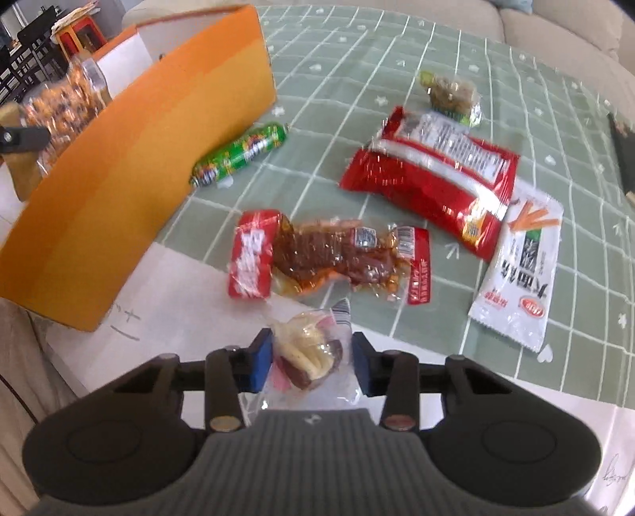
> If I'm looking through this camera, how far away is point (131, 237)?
Roughly 20.3 cm.
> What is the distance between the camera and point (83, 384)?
Roughly 18.3 cm.
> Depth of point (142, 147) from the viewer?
Roughly 17.3 cm.
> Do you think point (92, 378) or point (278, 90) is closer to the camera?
Point (92, 378).
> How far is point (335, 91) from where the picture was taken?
Roughly 27.7 cm.
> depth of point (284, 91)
Roughly 28.7 cm.
